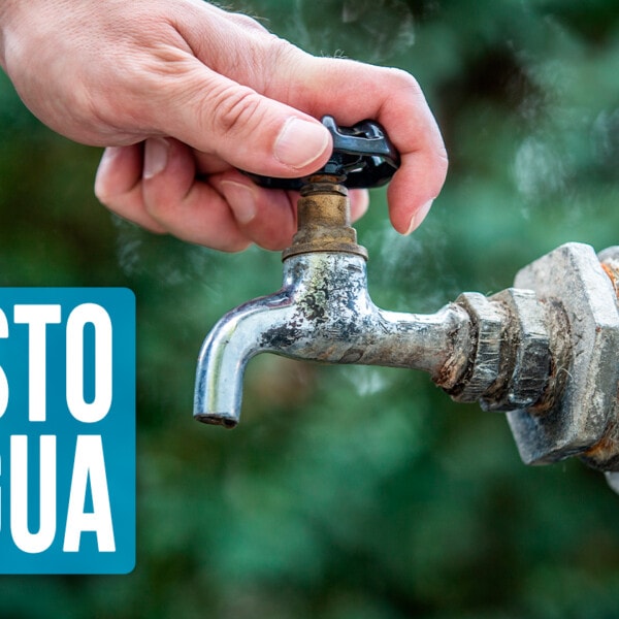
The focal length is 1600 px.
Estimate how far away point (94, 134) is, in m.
0.612
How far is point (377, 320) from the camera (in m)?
0.541
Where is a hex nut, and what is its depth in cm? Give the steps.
Position in the image: (521, 353)
Edges: (514, 410), (527, 290)
Apparent span = √((527 − 514)² + (410 − 290)²) = 121 px
Actual span ≈ 4.1 cm
Distance from the camera = focal length × actual span / apparent span = 1600 × 4.1 / 121 = 54.2 cm
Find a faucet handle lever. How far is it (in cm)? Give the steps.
Position in the image: (351, 157)
Edges: (256, 182), (394, 147)
Apparent span = √((394 − 256)² + (182 − 147)²) = 142 px
Actual span ≈ 4.9 cm
Distance from the camera = focal length × actual span / apparent span = 1600 × 4.9 / 142 = 55.2 cm
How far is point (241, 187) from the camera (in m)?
0.664
